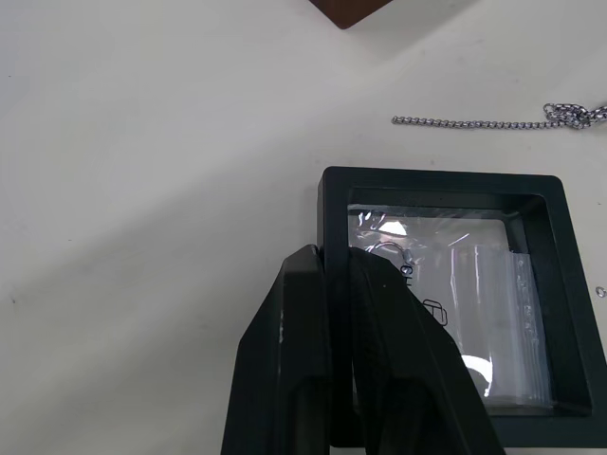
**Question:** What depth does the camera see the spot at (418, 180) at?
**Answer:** 9.9 centimetres.

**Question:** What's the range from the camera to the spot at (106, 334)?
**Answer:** 9.9 centimetres.

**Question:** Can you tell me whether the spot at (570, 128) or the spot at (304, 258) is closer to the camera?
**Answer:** The spot at (304, 258).

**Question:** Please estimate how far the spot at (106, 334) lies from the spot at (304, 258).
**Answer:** 5.8 centimetres.

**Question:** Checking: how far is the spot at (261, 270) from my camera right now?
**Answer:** 10.6 centimetres.

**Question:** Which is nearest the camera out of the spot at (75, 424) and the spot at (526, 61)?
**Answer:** The spot at (75, 424).

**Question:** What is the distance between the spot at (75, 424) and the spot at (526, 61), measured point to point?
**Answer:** 18.7 centimetres.

